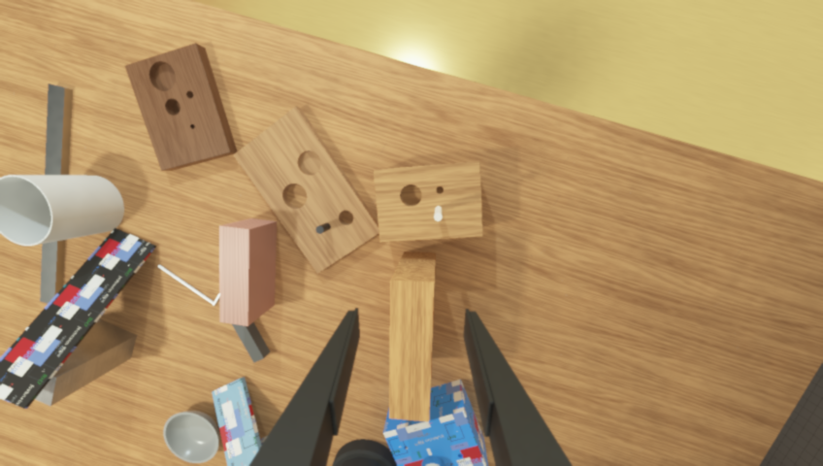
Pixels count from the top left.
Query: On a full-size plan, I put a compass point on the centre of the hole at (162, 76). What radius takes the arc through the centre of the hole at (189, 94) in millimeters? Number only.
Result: 35
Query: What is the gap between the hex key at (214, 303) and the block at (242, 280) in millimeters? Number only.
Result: 30
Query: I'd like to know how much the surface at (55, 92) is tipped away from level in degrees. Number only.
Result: 1
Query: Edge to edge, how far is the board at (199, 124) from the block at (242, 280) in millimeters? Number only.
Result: 76
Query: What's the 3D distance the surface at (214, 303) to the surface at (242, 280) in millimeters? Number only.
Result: 106
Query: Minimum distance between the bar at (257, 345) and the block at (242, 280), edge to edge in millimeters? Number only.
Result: 11
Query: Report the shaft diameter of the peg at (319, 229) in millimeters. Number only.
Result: 9
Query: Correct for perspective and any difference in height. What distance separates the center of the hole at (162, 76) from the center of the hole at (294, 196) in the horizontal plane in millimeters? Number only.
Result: 190
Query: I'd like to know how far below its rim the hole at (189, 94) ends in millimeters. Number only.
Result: 6
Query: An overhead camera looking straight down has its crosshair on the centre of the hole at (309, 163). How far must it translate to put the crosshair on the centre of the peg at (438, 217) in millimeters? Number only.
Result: 150
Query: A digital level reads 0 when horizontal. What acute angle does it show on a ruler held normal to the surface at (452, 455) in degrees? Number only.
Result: 89
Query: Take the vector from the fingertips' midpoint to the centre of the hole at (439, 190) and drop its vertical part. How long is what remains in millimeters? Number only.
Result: 39
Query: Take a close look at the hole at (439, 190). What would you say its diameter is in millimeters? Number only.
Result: 8
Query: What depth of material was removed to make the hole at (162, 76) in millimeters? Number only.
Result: 8
